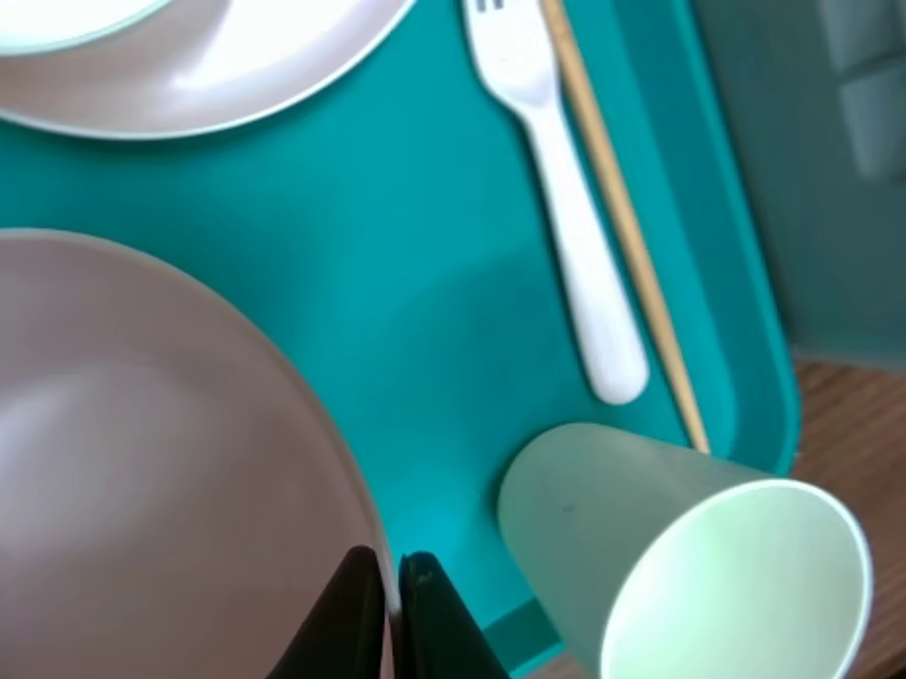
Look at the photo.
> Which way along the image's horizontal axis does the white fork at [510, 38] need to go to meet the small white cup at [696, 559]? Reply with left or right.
right
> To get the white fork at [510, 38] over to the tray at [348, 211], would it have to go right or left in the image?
left
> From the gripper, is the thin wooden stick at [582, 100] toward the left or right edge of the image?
right
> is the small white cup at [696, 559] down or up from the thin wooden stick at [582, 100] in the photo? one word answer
down
